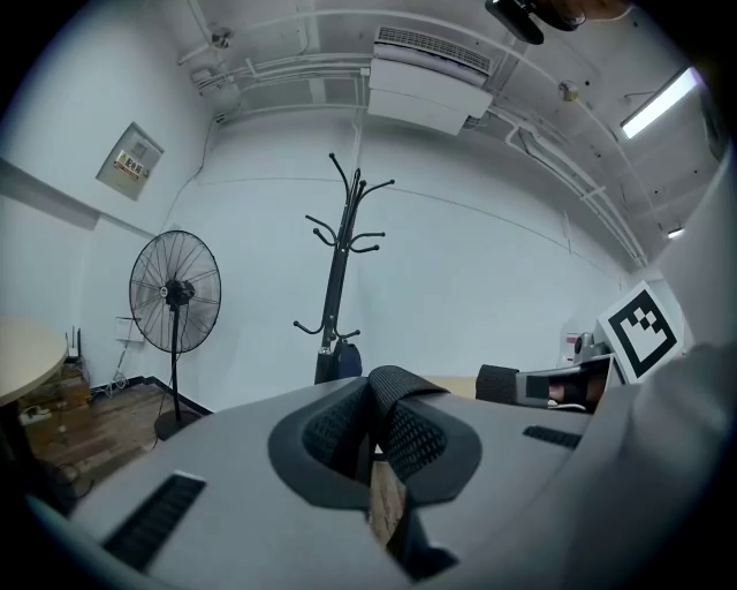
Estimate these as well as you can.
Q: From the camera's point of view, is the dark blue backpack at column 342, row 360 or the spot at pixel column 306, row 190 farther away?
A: the spot at pixel column 306, row 190
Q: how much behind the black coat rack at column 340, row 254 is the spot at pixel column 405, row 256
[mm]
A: roughly 630 mm
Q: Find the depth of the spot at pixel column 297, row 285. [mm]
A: roughly 1201 mm
